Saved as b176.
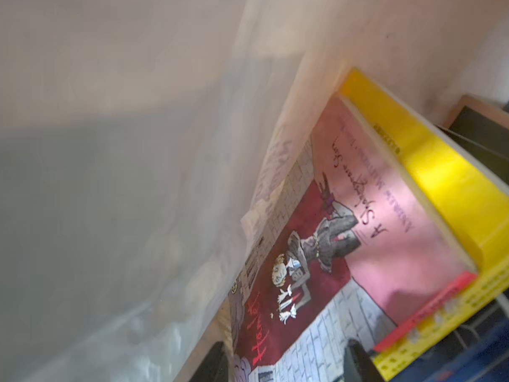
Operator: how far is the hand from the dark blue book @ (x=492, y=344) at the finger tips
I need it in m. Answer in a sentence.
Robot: That's about 0.07 m.
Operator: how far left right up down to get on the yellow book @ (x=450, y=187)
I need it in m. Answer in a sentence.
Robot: Move 0.06 m to the right and 0.05 m up.
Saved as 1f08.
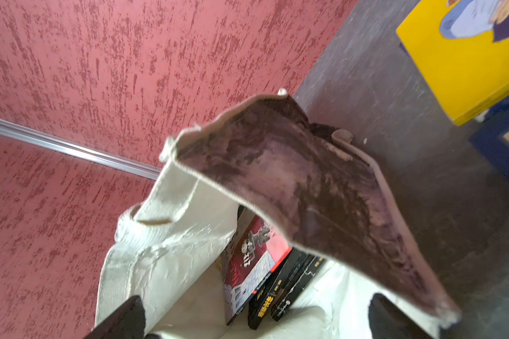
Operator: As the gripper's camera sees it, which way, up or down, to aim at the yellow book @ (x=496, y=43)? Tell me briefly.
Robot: Up, as the camera sees it.
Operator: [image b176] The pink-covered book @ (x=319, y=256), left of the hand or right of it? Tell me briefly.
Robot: Hmm, right.
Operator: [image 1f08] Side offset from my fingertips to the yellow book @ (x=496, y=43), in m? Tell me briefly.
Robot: Best guess: 0.19 m to the right.
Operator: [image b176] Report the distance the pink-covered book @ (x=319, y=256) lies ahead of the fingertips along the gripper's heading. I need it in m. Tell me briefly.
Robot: 0.05 m or so.
